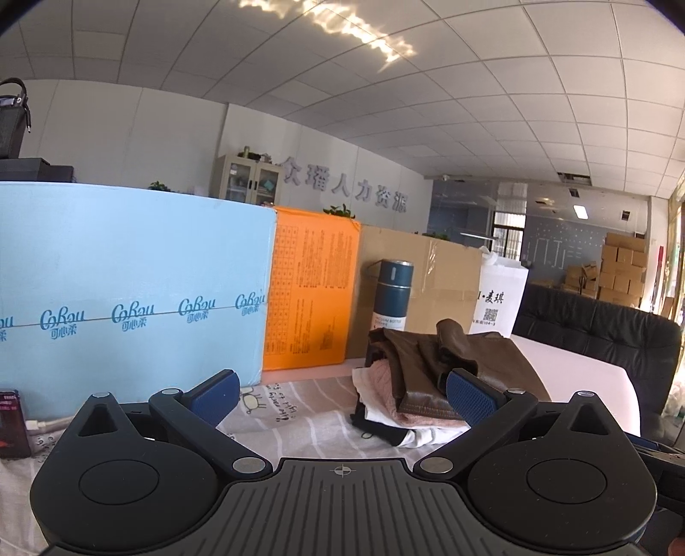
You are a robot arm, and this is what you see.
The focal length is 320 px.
**Is the spot at pixel (442, 185) in excess of 310cm from the lens? Reply YES or NO.**
YES

**Need to know if the spot at pixel (365, 306) is further from the camera than the spot at pixel (529, 95). Reply YES or NO.**
NO

**From the camera, how far is the spot at pixel (117, 412)?**
7cm

